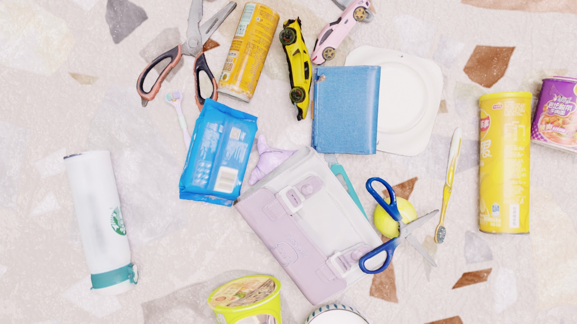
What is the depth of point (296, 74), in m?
0.617
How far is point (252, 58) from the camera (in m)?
0.614
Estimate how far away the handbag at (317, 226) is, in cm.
60.2
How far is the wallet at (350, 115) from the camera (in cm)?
62.8
